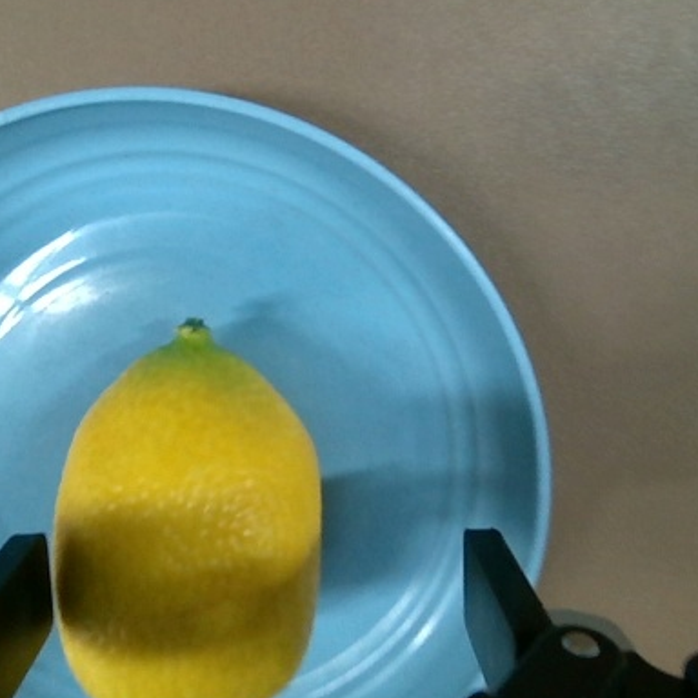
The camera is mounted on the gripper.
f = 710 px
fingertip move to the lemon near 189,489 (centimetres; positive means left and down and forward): [+1, -2, -2]
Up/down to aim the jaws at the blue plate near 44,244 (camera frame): up
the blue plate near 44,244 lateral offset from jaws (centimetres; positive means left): +6
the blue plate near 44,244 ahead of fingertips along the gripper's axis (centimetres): 3
